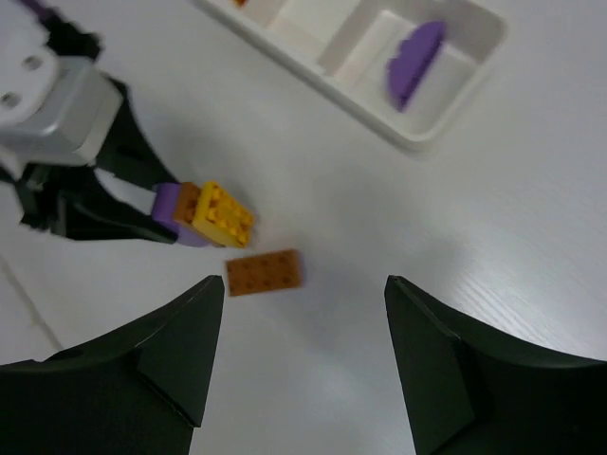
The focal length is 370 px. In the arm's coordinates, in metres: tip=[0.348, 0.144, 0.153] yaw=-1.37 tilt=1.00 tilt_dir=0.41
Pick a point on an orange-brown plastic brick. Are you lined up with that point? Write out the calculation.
Orange-brown plastic brick: pixel (275, 270)
Where the gripper would land if it went straight down: (366, 280)
Offset right in the picture ≈ -0.068 m
Offset up in the picture ≈ 0.009 m
Picture right, in the arm's axes = (cos(yaw), sin(yaw)) = (cos(-1.37), sin(-1.37)) = (0.199, -0.980)
Picture up, in the arm's axes = (-sin(yaw), cos(yaw)) = (0.980, 0.199)
Move = offset right × picture right + offset up × picture up = -0.068 × (0.199, -0.980) + 0.009 × (0.980, 0.199) = (-0.005, 0.068) m
Target = tip + move = (0.348, 0.144) + (-0.005, 0.068) = (0.343, 0.212) m
Distance to move = √((-0.005)² + 0.068²) = 0.068 m
Lined up (within 0.02 m)? 0.068 ≥ 0.02, so no
